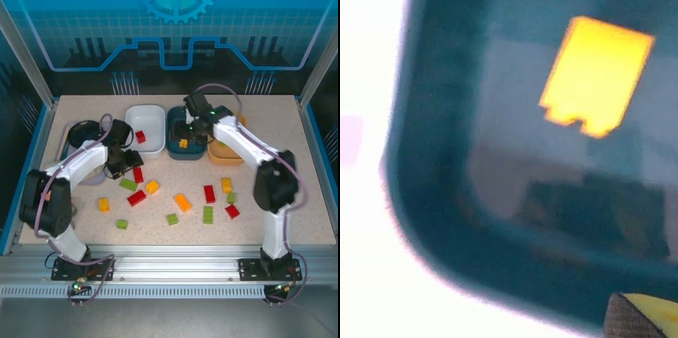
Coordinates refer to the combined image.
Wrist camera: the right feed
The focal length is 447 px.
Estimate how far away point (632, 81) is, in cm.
17.8
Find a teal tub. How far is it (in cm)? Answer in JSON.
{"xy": [461, 101], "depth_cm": 22.9}
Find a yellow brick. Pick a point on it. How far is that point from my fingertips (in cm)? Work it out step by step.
Where the fingertips would meet: pixel (458, 317), depth ≈ 9.3 cm
Yellow brick: pixel (596, 75), depth ≈ 18.2 cm
Ahead = object depth − fingertip depth = 18.2 − 9.3 = 8.9 cm
Right of the fingertips ≈ 5.8 cm
Down from the fingertips ≈ -6.6 cm
Distance = √(ahead² + right² + down²) = √(8.9² + 5.8² + (-6.6)²) = 12.5 cm
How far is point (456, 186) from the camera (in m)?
0.235
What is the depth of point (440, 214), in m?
0.213
